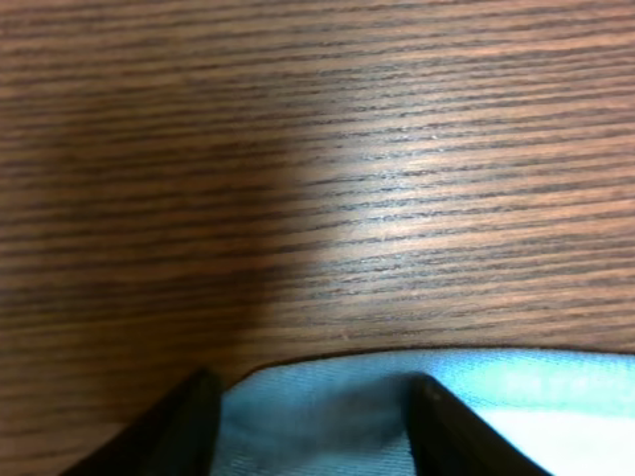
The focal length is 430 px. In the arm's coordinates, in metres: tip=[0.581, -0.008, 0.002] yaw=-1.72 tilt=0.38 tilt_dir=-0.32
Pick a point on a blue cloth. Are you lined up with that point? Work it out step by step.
Blue cloth: pixel (617, 415)
Spot straight below the gripper: (312, 384)
Error right in the image: about 0.075 m
Error up in the image: about -0.010 m
Image right, in the arm's axes = (cos(yaw), sin(yaw)) = (cos(-1.72), sin(-1.72)) = (-0.149, -0.989)
Image up, in the arm's axes = (-sin(yaw), cos(yaw)) = (0.989, -0.149)
Move = error right * image right + error up * image up = 0.075 * (-0.149, -0.989) + (-0.010) * (0.989, -0.149) = (-0.021, -0.073) m
Goal = tip + move = (0.581, -0.008) + (-0.021, -0.073) = (0.560, -0.081) m
Length of the move = sqrt((-0.021)^2 + (-0.073)^2) = 0.076 m
Lined up (within 0.02 m)? 0.076 >= 0.02, so no
